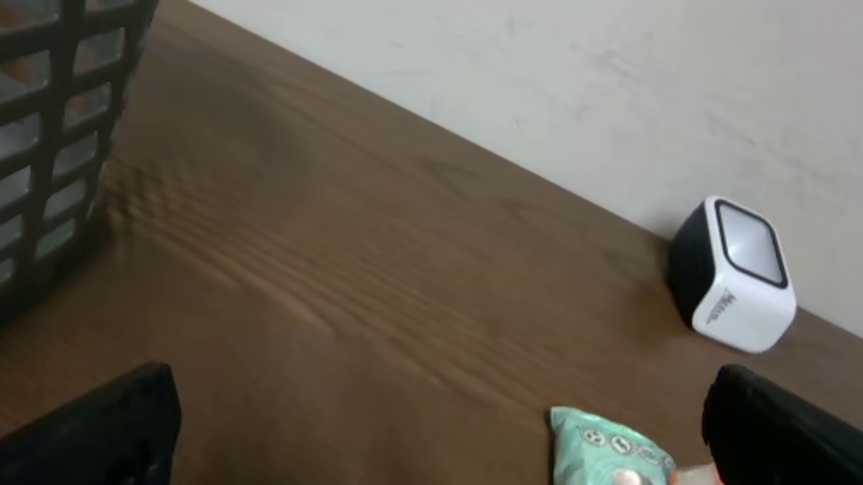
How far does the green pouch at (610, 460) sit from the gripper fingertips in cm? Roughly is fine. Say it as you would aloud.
Twenty-four centimetres
